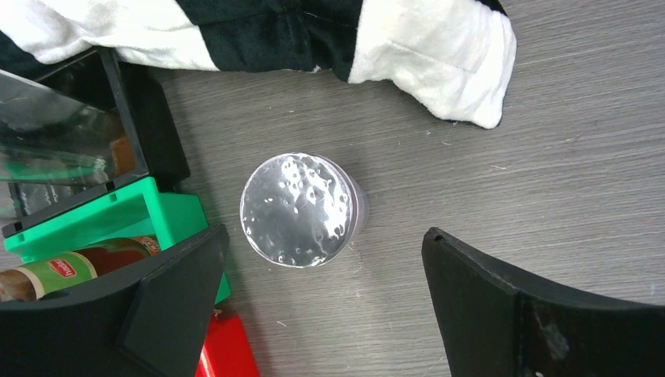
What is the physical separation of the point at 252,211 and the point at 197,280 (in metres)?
0.053

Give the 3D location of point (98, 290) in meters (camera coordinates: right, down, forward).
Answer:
(-0.053, 0.023, 0.078)

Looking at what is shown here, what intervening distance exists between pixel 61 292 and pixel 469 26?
0.788 ft

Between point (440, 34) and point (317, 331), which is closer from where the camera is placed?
point (440, 34)

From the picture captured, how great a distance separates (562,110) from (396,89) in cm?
13.9

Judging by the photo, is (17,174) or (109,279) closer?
(109,279)

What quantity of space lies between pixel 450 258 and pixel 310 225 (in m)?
0.067

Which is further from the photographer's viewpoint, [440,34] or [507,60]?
[507,60]

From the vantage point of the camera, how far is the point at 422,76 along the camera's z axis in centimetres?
23.5

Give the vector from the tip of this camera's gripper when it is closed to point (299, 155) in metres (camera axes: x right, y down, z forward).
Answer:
(-0.011, -0.036, 0.014)

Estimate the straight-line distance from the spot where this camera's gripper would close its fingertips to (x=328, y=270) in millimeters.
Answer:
167

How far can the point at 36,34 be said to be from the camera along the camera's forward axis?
239 mm

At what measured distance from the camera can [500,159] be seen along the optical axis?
288 mm

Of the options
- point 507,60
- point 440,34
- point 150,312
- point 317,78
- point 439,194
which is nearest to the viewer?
point 150,312

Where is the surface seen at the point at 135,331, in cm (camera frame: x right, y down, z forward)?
(-4.6, 3.3, 8.0)

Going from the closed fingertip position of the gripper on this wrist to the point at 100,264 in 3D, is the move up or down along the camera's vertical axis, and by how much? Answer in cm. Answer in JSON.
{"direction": "down", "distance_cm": 2.6}

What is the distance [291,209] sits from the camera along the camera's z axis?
16.2 cm

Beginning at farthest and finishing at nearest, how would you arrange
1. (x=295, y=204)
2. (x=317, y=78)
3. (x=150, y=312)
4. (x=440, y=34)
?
(x=317, y=78) → (x=440, y=34) → (x=295, y=204) → (x=150, y=312)

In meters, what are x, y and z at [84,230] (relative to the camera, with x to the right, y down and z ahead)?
(-0.212, 0.033, 0.292)

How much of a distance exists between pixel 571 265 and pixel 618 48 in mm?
183

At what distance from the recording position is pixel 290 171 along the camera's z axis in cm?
16.3

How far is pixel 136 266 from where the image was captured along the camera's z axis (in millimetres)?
97

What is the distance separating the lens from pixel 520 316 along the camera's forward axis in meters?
0.074

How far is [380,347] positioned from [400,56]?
0.237 metres

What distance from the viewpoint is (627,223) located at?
0.270m

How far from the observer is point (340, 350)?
30.3 cm

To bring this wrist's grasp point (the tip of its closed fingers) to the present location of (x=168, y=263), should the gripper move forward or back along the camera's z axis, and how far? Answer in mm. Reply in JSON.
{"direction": "back", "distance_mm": 50}
